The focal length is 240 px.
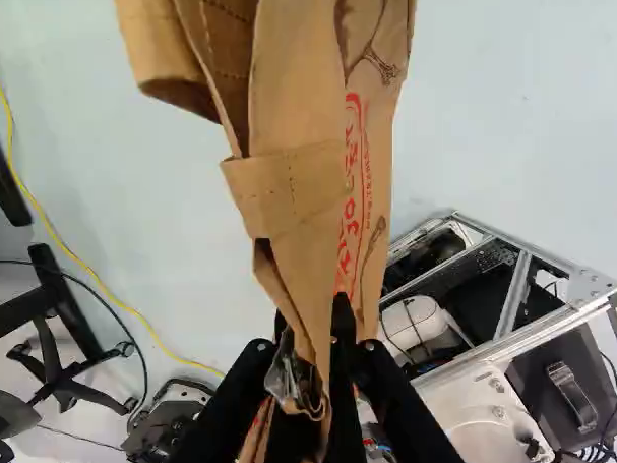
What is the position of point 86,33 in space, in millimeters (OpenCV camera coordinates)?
(-672, -602, 752)

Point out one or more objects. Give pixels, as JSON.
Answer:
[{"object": "bag", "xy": [296, 193]}]

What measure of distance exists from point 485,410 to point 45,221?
146.4 cm

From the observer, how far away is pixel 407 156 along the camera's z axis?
769 mm

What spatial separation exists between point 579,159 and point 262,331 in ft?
4.091

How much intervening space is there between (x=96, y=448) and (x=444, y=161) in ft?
7.842

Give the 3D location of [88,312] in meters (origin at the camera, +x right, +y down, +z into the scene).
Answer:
(-0.972, 0.361, 1.070)

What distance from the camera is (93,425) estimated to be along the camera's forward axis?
4.333 ft

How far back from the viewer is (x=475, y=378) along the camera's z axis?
12.49 inches

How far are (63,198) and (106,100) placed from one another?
418mm

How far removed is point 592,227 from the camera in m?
0.763

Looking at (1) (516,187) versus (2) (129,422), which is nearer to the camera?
(1) (516,187)

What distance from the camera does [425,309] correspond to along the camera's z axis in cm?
44.9

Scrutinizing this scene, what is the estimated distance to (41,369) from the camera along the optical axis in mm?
1051

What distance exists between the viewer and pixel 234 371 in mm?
109

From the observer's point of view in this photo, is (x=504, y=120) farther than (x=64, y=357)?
No

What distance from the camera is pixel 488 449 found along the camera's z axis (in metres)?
0.292
